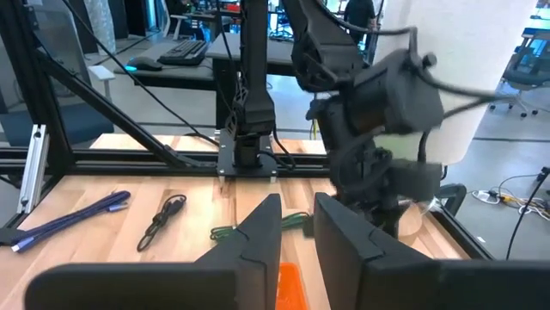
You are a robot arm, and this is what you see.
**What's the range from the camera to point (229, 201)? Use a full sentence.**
The depth of point (229, 201) is 0.525 meters.

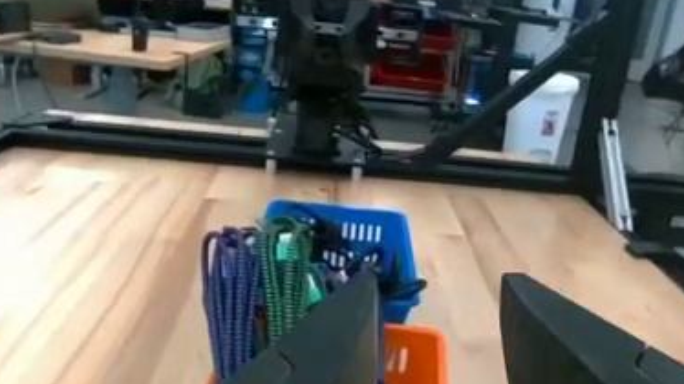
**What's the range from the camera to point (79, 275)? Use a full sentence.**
The depth of point (79, 275) is 0.474 meters.

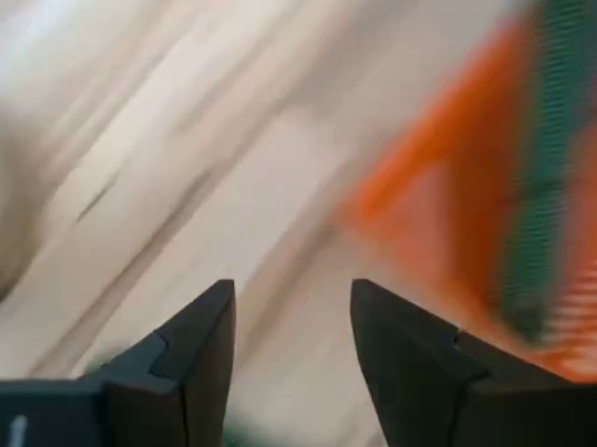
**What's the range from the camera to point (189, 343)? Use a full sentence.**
The depth of point (189, 343) is 0.069 meters.

